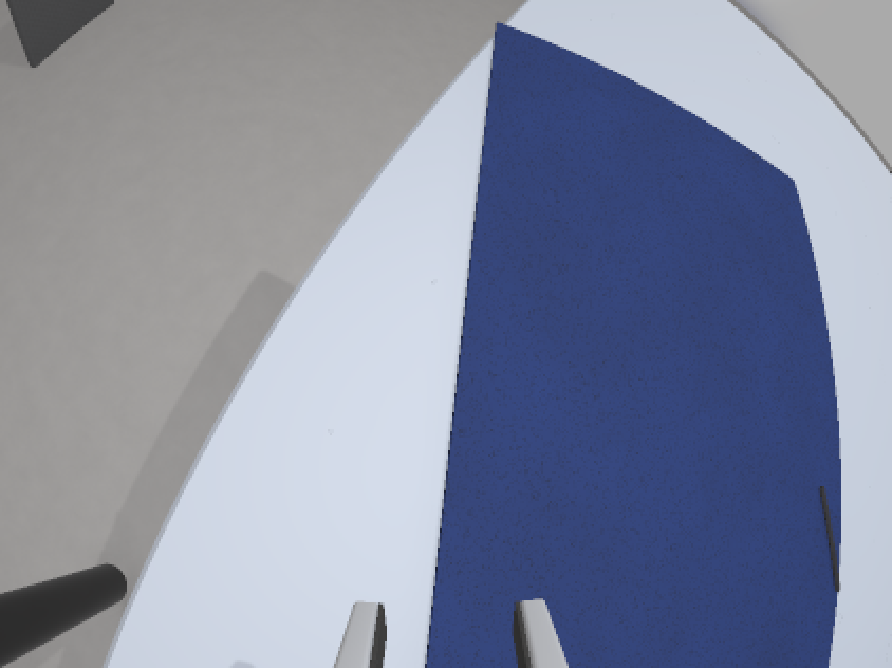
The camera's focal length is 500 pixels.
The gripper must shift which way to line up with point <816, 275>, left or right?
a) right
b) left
a
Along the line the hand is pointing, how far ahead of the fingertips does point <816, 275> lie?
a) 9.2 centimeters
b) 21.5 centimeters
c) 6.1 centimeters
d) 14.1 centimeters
b
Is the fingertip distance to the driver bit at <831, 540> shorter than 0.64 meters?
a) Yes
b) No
a
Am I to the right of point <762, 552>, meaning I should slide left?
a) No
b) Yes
a
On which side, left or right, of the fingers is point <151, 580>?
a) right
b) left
b
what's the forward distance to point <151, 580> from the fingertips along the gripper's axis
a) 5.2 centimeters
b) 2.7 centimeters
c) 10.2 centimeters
b
